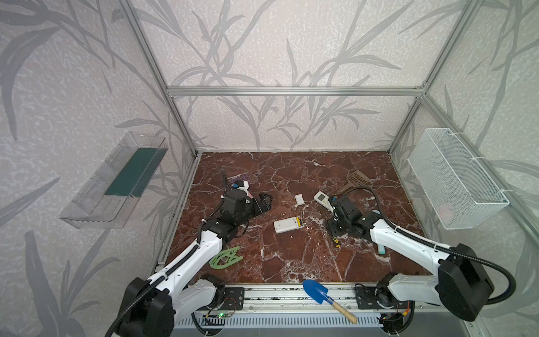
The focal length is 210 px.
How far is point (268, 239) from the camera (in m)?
0.906
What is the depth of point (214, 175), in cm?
113.8
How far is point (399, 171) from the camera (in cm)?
121.0
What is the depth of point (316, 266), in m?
0.834
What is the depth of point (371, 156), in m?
1.232
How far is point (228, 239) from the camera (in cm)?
59.6
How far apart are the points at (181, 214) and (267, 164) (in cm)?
50.3
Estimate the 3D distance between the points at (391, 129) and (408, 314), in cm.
88.7
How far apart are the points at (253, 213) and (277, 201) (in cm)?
30.6
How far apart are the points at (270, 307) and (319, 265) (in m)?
0.239
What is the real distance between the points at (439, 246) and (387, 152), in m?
0.904
